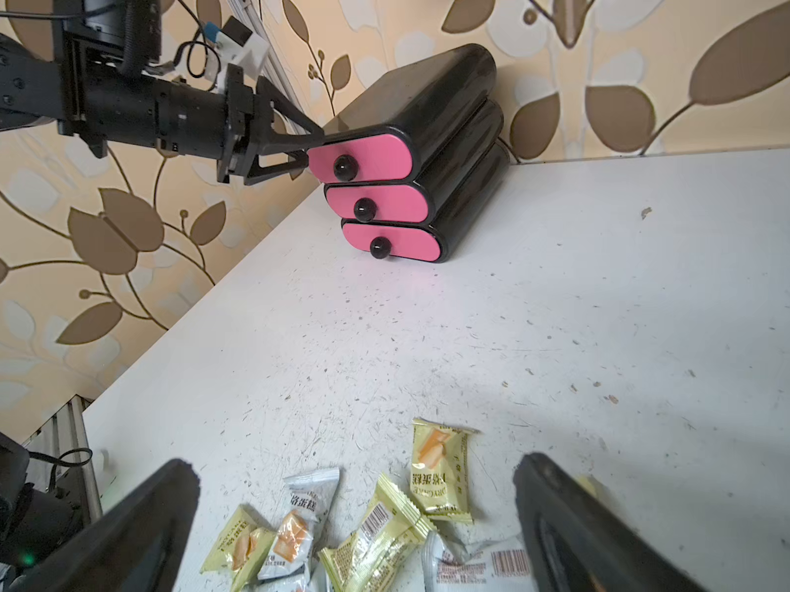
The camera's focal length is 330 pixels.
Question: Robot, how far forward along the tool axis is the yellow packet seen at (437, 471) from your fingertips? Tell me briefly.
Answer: The yellow packet seen at (437, 471): 111 millimeters.

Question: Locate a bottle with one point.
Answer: I can't tell, because I don't see any bottle.

